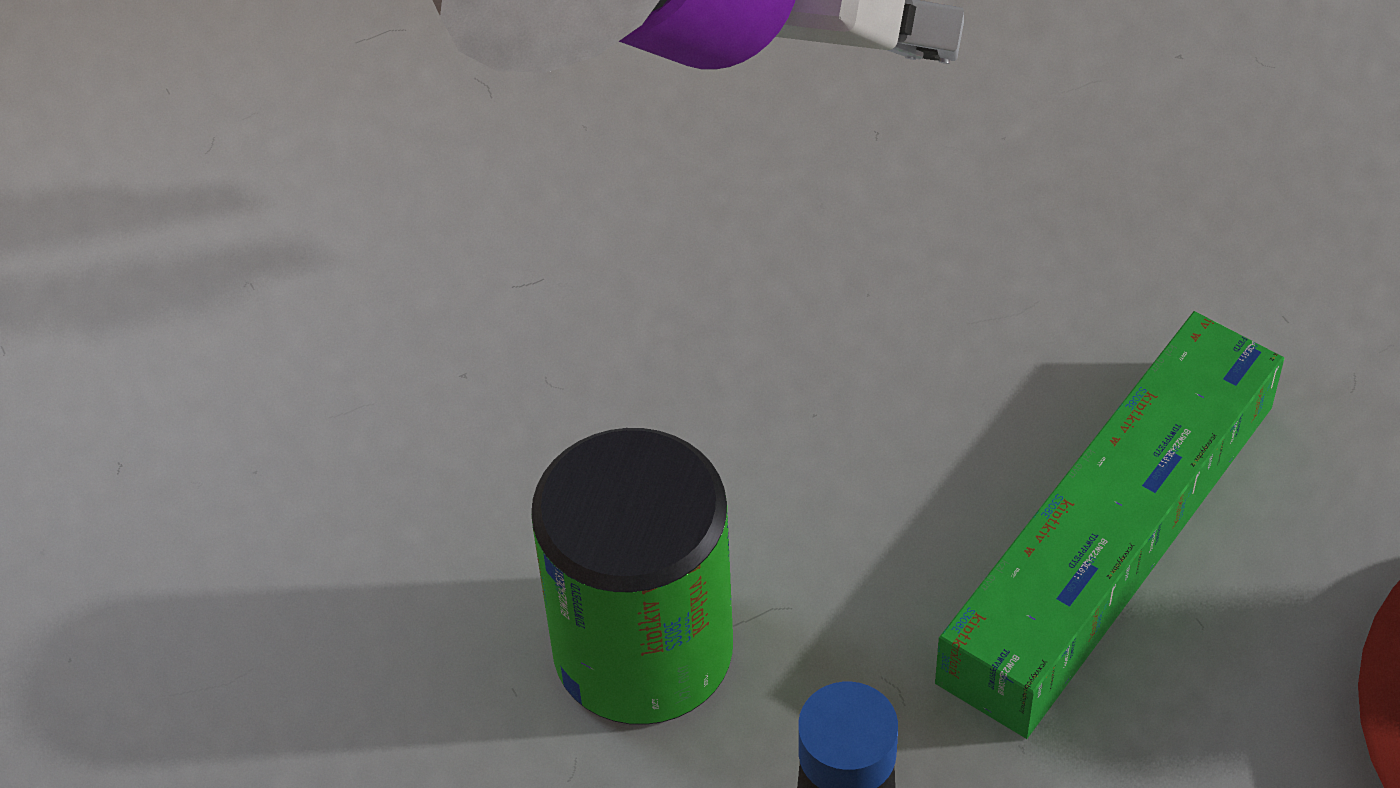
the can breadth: 72 millimetres.
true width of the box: 53 millimetres.
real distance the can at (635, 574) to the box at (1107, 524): 210 millimetres.
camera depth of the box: 1040 millimetres.
